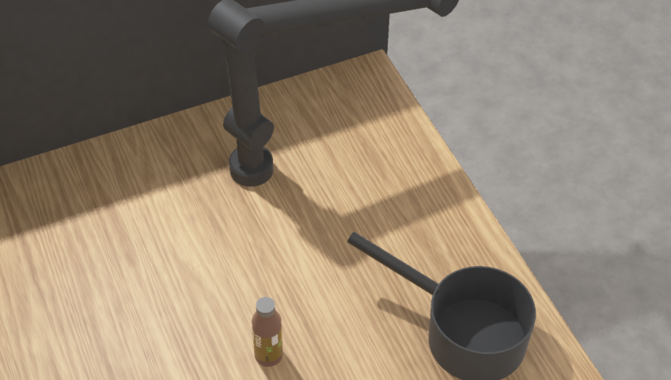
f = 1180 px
Query: depth from camera for the bottle @ column 267, row 333
In feet, please.
Result: The depth is 6.1 feet.
Query: Which has the lower depth value, the spot at pixel column 542, row 277 or the spot at pixel column 494, row 281?
Result: The spot at pixel column 494, row 281 is in front.
Query: which is deeper the spot at pixel column 392, row 379 or the spot at pixel column 485, row 86
Result: The farther one is the spot at pixel column 485, row 86.
Query: From the camera, how far is the pot @ column 470, row 316 in feet?
Result: I'd estimate 6.6 feet.
Query: What is the direct line distance between the bottle @ column 267, row 333 and the pot @ column 470, row 316 in feet?
Result: roughly 1.2 feet
Query: Say the depth of the spot at pixel column 635, row 12. In feet, please.
Result: Somewhere near 11.7 feet.
Query: Could you check if the spot at pixel column 457, row 311 is closer to the camera than 14 feet? Return a boolean.
Result: True
